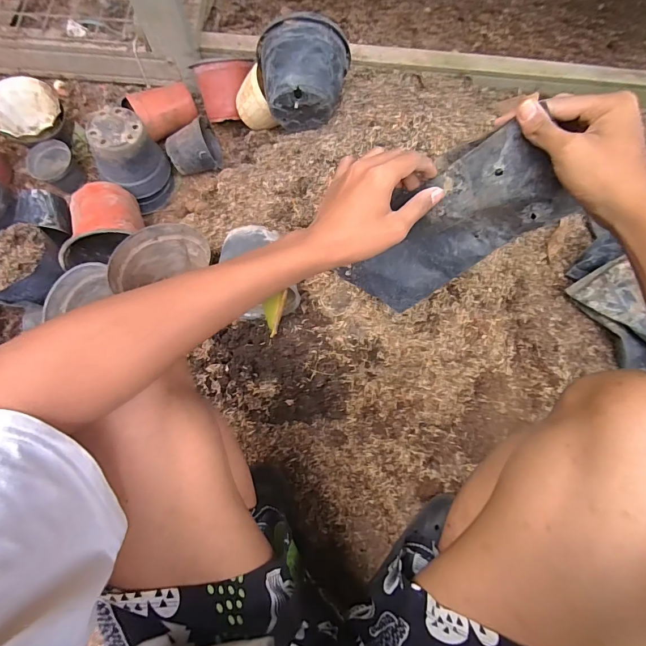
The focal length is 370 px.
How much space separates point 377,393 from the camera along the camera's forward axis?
0.556 meters

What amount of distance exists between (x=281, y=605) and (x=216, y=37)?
0.888 metres

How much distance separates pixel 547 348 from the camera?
24.62 inches

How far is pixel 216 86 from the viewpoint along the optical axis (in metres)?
0.645

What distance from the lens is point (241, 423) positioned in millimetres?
578

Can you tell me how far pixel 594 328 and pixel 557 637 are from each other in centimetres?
53.2

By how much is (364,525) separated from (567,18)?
1141 millimetres

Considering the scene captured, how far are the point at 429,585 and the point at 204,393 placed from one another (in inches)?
14.57

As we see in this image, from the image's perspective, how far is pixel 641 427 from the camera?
0.262 metres

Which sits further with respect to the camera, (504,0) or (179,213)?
(504,0)

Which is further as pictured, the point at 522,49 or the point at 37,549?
the point at 522,49

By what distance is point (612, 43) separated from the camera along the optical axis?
845mm

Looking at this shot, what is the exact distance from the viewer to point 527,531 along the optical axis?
0.937ft

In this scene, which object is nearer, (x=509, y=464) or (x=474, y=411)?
(x=509, y=464)

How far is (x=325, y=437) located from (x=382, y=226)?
37.6 centimetres

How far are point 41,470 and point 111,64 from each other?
782 mm

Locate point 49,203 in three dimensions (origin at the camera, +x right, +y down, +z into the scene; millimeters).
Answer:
(-457, -200, 602)

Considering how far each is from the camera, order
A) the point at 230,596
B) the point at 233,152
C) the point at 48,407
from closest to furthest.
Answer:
the point at 48,407, the point at 230,596, the point at 233,152

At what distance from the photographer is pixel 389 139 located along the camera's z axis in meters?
0.543

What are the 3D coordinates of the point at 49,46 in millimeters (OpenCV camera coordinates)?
(-478, -482, 627)

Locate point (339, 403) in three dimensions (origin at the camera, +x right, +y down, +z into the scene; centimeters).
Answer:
(2.5, 12.6, 59.3)

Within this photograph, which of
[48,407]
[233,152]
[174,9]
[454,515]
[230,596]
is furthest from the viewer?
[233,152]

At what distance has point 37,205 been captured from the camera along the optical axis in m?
0.587
